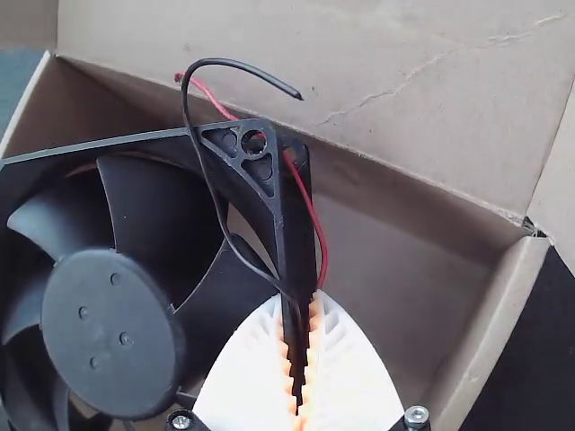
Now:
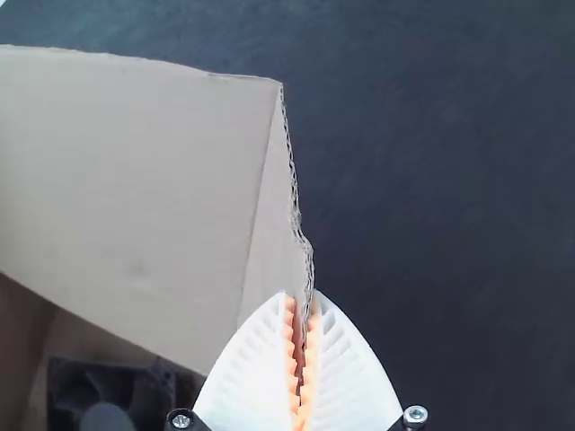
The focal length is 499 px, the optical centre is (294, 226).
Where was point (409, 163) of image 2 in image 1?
out of view
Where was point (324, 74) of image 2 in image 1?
out of view
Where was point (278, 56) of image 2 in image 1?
out of view
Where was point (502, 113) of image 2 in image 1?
out of view
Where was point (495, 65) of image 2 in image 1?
out of view
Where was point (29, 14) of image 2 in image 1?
out of view
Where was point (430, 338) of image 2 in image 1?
out of view
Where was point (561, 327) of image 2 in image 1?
out of view
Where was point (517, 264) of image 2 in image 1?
out of view
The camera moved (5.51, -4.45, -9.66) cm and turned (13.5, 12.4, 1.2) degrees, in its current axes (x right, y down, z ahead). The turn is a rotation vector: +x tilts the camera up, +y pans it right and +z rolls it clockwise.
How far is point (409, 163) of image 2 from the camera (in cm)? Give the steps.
Match in image 1: out of view, so can't triangulate
Estimated depth ≈ 33.7 cm
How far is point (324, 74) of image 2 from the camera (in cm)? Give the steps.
Match in image 1: out of view, so can't triangulate
Estimated depth ≈ 37.7 cm
